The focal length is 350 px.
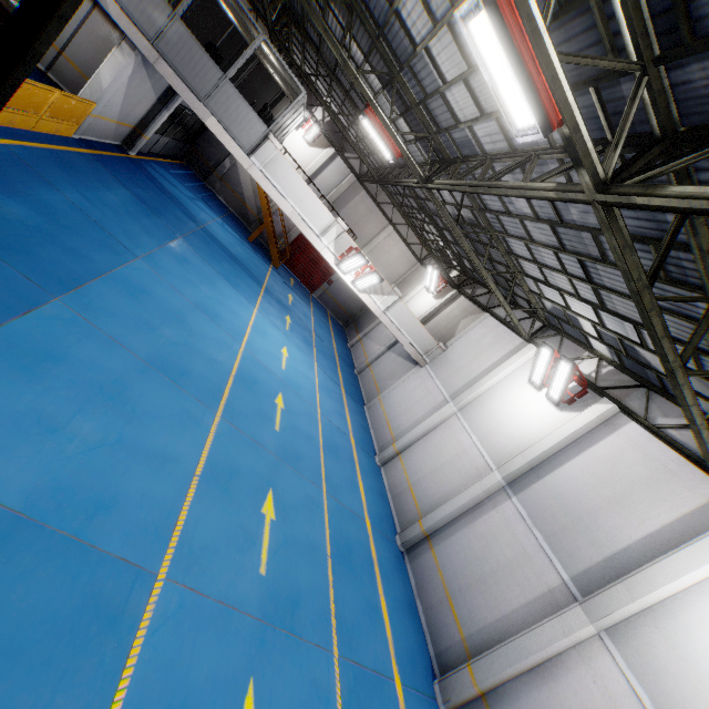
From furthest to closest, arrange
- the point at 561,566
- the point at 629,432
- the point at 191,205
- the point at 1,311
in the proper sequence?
the point at 191,205, the point at 629,432, the point at 561,566, the point at 1,311

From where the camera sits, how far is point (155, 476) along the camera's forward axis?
20.5ft

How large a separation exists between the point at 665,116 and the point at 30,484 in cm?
934

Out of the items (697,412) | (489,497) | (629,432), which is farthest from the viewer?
(489,497)

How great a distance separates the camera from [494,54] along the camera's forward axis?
154 inches

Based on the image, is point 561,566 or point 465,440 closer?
point 561,566

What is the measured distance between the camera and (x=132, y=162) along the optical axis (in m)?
15.5

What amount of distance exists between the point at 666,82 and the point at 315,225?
1181 centimetres

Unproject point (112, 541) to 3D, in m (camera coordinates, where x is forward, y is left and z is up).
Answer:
(5.03, 3.43, -2.65)

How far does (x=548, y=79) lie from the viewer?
398 cm

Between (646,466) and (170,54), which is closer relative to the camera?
(646,466)

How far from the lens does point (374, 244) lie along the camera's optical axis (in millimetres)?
26922

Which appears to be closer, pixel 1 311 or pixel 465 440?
pixel 1 311

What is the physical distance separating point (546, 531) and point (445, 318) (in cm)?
1273

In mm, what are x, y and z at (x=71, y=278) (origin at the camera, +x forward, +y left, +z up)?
(7812, 6238, 1672)

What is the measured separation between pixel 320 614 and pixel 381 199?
24915mm

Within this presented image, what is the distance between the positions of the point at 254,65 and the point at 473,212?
506 inches

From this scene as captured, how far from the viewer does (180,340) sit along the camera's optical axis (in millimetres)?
9562

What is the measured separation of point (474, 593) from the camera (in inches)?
377

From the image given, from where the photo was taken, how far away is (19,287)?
6570mm

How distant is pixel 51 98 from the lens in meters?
10.2

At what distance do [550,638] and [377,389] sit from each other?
43.7ft

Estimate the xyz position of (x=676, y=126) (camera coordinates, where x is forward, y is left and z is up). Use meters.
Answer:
(4.41, -4.01, 2.83)
